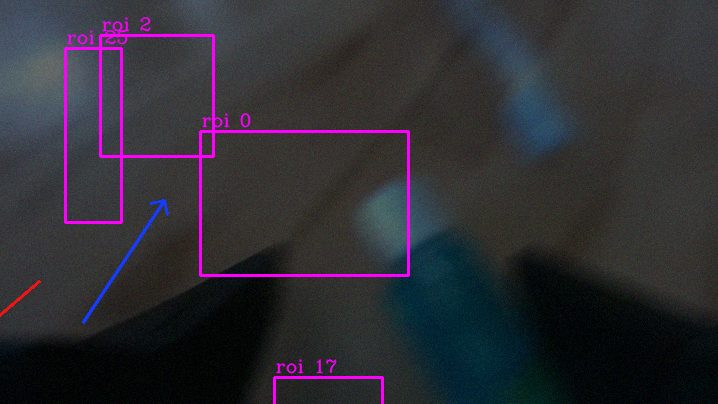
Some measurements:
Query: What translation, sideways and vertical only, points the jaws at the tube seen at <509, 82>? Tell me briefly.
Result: You'd go 2.6 inches right and 2.0 inches up.
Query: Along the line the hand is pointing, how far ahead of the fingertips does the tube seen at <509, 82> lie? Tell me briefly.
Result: Close to 4.1 inches.
